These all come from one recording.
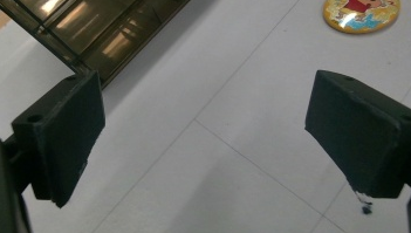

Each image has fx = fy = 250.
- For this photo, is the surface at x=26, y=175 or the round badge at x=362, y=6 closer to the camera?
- The surface at x=26, y=175
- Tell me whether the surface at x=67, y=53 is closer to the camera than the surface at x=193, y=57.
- Yes
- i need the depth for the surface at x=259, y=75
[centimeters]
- Approximately 17.7 centimetres
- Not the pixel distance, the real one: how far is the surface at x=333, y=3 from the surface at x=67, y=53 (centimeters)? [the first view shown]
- Approximately 18.9 centimetres
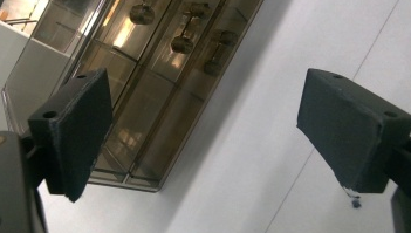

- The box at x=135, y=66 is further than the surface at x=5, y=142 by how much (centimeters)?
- Approximately 8.6 centimetres
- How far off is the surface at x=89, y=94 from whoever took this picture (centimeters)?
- Approximately 8.3 centimetres
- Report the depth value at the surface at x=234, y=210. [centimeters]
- Approximately 16.2 centimetres
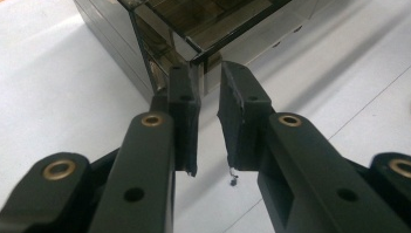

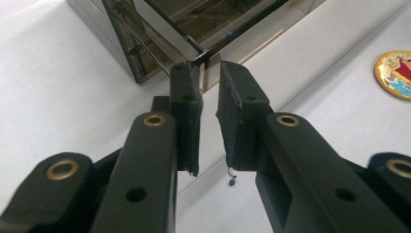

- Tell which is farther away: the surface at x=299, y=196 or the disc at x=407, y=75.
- The disc at x=407, y=75
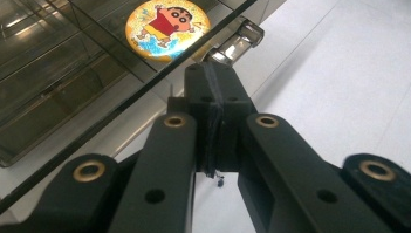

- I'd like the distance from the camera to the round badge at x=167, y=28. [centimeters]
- Approximately 12.5 centimetres
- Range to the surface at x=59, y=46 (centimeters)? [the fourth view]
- Approximately 20.9 centimetres
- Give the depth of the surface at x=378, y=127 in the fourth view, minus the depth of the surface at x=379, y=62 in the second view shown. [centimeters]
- 4.3 centimetres
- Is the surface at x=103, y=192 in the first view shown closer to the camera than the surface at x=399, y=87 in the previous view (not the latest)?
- Yes
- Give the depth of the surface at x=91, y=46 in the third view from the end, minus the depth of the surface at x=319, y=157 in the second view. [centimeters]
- 7.2 centimetres
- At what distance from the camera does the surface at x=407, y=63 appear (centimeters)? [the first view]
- Approximately 15.6 centimetres
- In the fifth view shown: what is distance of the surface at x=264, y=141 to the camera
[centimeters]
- Approximately 7.3 centimetres
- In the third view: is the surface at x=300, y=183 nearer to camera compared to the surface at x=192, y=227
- Yes
